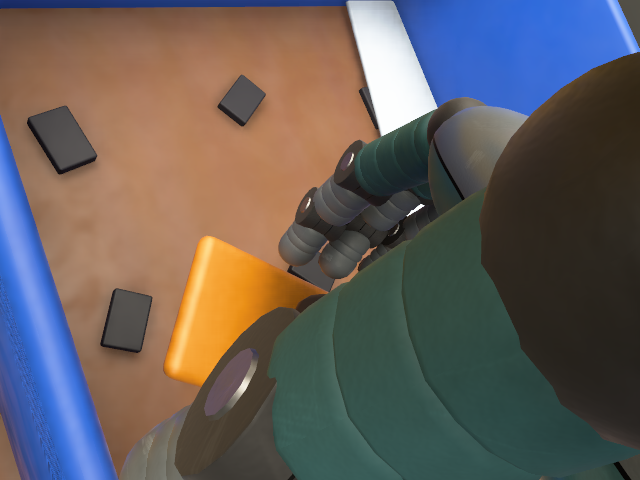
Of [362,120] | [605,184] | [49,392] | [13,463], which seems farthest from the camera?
[362,120]

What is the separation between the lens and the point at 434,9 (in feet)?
1.638

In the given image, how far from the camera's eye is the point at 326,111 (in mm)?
464

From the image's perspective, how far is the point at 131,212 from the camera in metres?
0.359

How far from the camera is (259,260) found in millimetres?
214

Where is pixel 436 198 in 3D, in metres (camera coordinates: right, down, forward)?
(0.025, -0.009, 0.123)

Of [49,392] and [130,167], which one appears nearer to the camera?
[49,392]

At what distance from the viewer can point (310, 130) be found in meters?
0.450

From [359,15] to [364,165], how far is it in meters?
0.377

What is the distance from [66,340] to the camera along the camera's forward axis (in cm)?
16.0

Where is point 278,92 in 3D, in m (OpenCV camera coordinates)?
(-0.032, -0.113, 0.445)

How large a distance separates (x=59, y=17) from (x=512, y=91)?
1.084ft

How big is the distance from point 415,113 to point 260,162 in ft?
0.531

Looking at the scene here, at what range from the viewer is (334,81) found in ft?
1.567

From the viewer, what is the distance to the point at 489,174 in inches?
4.31

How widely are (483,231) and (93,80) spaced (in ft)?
1.264

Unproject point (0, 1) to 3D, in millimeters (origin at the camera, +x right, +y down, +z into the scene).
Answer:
(-191, -143, 348)

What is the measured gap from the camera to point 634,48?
1.257ft

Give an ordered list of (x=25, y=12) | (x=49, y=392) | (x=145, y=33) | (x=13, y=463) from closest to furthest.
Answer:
(x=49, y=392), (x=13, y=463), (x=25, y=12), (x=145, y=33)

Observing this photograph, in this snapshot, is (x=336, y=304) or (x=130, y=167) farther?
(x=130, y=167)

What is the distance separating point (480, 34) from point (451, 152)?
1.282 feet

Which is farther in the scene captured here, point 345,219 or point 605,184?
point 345,219

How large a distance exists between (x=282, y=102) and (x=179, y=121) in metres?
0.087
